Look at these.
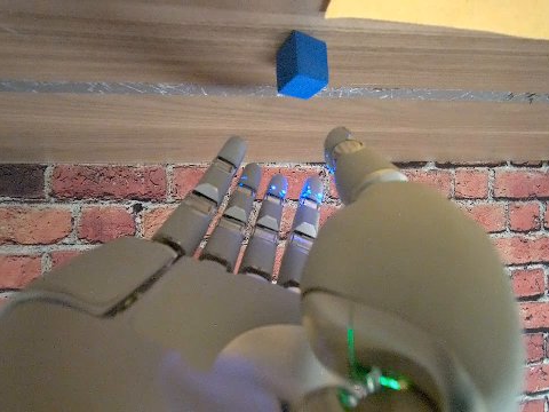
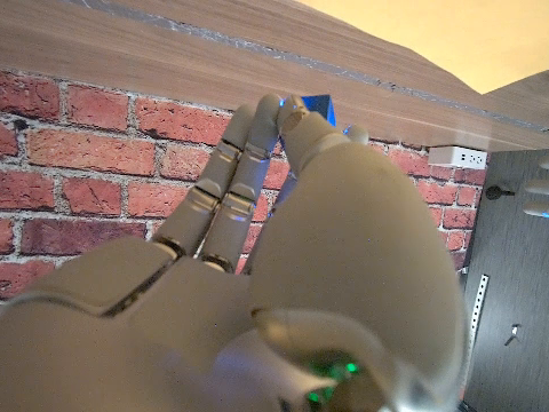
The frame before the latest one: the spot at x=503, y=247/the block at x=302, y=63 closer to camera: block at x=302, y=63
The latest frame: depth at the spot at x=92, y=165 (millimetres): 448
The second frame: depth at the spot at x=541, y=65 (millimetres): 230
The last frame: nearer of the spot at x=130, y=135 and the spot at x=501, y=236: spot at x=130, y=135
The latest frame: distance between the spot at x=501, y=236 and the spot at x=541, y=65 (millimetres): 1854
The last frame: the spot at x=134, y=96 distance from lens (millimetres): 460
